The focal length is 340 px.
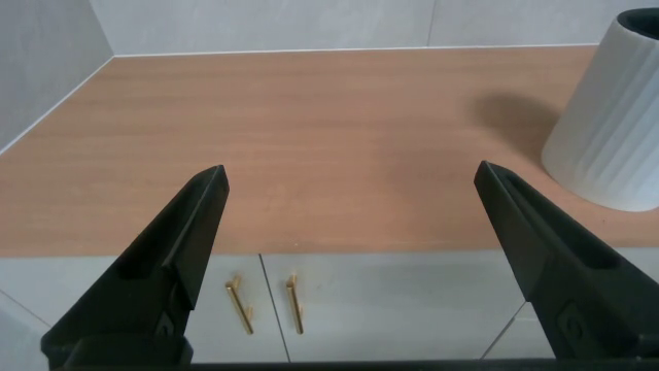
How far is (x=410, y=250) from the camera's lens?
37.9 centimetres

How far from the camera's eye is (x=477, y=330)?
0.612m

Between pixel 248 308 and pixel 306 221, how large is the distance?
0.634 ft

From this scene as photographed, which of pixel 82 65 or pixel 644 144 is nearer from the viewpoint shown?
pixel 644 144

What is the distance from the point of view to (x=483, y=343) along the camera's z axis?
67.2 centimetres

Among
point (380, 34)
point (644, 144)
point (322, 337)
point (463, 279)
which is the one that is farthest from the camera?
point (380, 34)

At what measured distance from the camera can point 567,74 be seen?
2.338 feet

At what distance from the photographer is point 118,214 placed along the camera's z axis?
1.358 feet

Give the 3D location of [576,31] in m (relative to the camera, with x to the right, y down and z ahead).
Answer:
(0.606, -0.382, 0.800)

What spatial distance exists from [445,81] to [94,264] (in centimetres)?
68.4

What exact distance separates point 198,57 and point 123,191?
1.529 feet

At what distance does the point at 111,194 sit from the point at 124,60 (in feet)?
1.653

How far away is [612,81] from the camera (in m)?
0.364

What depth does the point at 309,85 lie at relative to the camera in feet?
2.225

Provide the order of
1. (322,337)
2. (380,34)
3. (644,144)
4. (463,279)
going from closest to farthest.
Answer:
1. (644,144)
2. (463,279)
3. (322,337)
4. (380,34)

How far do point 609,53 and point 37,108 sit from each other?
0.873 meters

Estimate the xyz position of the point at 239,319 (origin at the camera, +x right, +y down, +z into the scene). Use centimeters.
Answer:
(-14.4, 21.2, 52.6)

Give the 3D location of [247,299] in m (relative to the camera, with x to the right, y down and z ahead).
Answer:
(-0.118, 0.161, 0.475)

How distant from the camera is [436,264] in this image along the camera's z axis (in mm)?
428

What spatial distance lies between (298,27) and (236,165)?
44.8 centimetres

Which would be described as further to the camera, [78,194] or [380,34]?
[380,34]

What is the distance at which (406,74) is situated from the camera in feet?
2.363

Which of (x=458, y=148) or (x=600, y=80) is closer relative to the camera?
(x=600, y=80)
